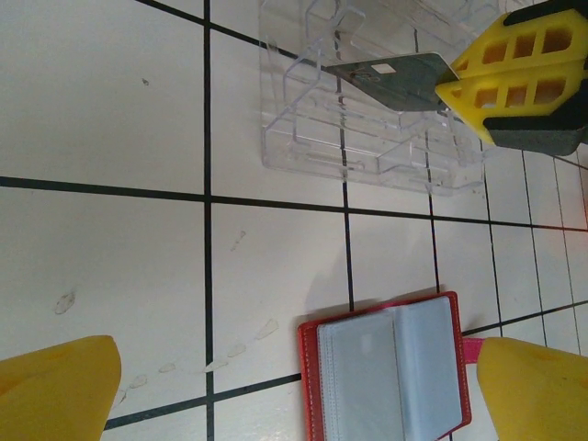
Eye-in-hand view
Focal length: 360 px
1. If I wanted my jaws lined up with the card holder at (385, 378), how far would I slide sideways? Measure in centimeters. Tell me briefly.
For the card holder at (385, 378): 5.7 cm to the right.
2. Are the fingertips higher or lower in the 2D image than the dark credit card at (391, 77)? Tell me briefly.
The fingertips are lower in the 2D image.
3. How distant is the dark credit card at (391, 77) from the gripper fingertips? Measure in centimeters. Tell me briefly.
approx 14.8 cm
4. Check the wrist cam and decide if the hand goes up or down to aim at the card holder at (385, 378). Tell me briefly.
Should be down.
